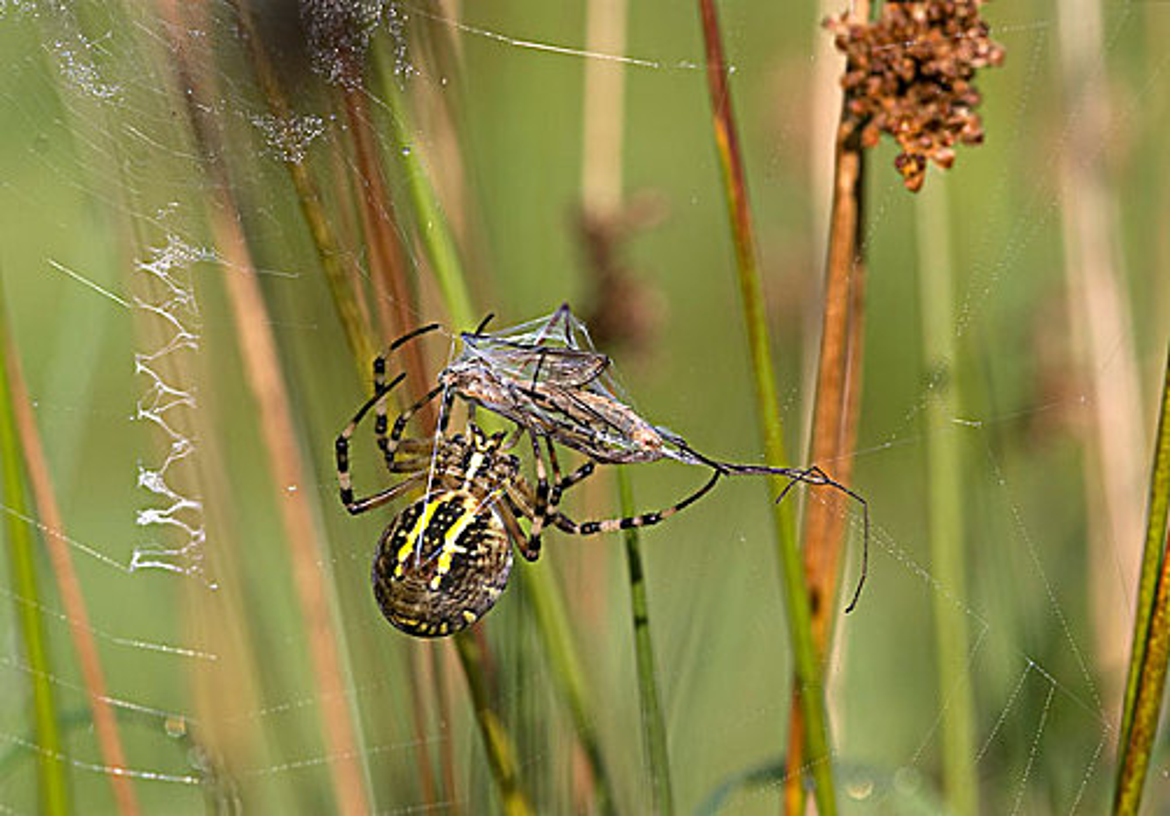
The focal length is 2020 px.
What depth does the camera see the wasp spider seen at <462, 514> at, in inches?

7.6 in

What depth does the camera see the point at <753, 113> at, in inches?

8.0 in

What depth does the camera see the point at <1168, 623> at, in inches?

6.0 in

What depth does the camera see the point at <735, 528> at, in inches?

7.7 in

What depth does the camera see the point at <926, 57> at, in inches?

6.5 in

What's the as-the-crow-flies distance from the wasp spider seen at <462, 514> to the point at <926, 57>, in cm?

6.2 cm

